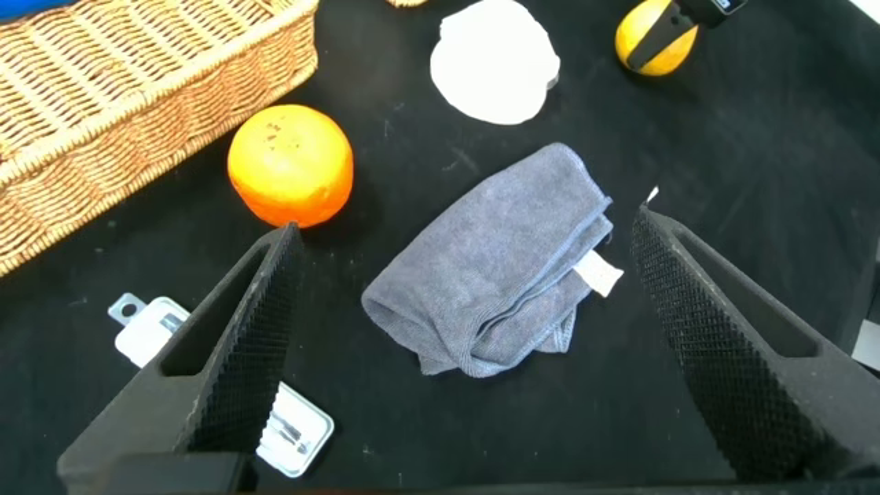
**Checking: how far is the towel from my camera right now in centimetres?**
~29 centimetres

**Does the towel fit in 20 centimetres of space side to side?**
yes

